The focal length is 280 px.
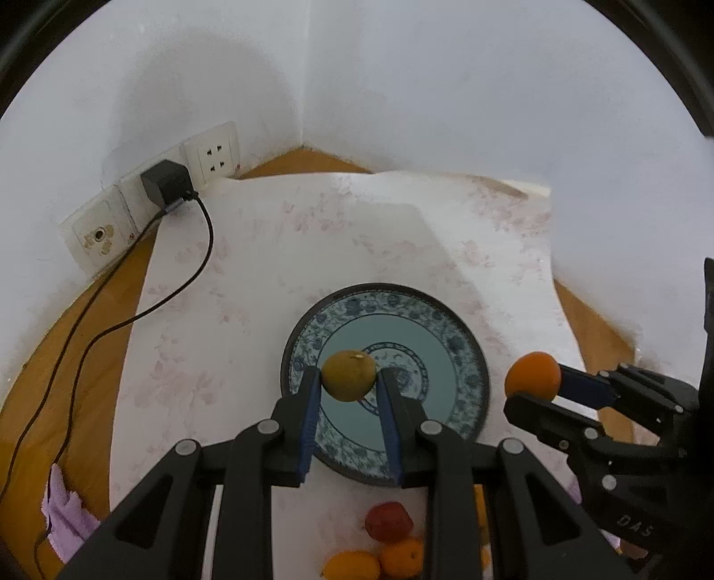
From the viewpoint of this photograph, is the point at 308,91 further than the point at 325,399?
Yes

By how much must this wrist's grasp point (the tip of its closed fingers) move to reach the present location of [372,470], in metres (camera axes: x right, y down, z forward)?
(0.019, 0.084, 0.038)

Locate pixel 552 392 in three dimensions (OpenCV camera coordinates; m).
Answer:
(0.108, 0.046, 0.107)

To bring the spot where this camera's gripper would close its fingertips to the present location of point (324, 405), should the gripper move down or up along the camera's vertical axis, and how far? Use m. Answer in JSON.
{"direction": "down", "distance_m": 0.043}

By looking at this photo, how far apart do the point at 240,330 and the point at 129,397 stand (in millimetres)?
128

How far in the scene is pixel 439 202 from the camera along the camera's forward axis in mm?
351

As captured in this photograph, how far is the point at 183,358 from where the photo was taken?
0.681 ft

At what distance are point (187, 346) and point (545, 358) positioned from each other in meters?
0.27

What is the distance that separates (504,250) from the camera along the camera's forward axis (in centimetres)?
33.5

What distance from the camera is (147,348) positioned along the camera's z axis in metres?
0.21

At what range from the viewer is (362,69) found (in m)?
0.29

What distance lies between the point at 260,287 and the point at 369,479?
0.650ft

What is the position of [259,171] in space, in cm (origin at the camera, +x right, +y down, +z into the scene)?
(-13.8, -21.3, 38.7)

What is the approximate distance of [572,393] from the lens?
0.11 m

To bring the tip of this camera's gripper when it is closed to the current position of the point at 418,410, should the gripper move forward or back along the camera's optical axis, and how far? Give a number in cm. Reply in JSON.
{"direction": "back", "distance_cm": 4.3}

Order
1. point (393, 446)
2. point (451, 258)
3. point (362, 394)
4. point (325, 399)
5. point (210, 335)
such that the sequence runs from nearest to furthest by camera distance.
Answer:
1. point (393, 446)
2. point (362, 394)
3. point (325, 399)
4. point (210, 335)
5. point (451, 258)

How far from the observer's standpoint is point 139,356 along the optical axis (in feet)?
0.66

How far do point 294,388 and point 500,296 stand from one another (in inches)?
10.11

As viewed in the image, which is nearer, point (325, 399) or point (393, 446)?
point (393, 446)

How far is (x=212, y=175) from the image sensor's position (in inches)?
12.60

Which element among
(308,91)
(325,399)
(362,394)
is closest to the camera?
(362,394)

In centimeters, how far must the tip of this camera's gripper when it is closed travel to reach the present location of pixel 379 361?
10.2

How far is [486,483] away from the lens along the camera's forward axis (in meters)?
0.06

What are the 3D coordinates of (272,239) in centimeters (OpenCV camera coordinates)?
(-8.1, -7.2, 29.1)

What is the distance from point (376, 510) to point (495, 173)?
39.4cm

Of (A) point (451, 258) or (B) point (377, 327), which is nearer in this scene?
(B) point (377, 327)

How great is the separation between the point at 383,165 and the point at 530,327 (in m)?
0.32
